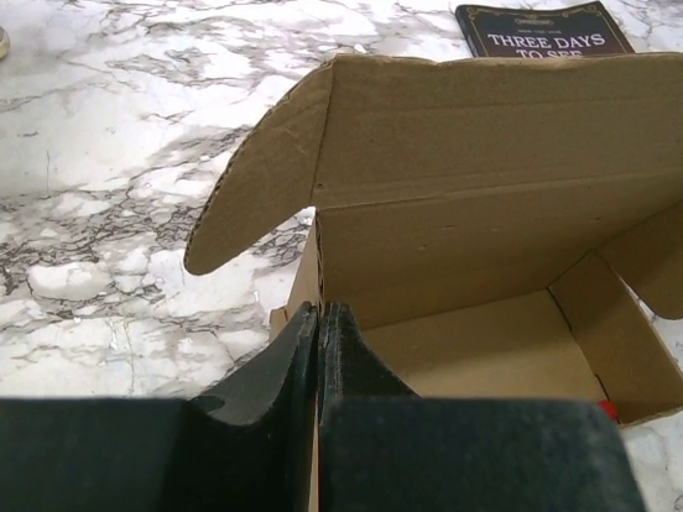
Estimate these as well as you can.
Question: What depth does the camera see the spot at (116, 82) at? Use mm. No need to be exact. Tell me briefly.
Answer: I'd estimate 331 millimeters.

Question: What depth does the camera see the spot at (507, 241) at? Use mm. No need to be exact. Tell me briefly.
Answer: I'd estimate 200 millimeters.

Question: What depth does the camera see the spot at (506, 178) at? Use mm. No need to be exact. Tell me briefly.
Answer: I'd estimate 148 millimeters.

Question: What depth does the camera see the spot at (469, 384) at? Use mm. No need to be exact. Tell me briefly.
Answer: I'd estimate 259 millimeters.

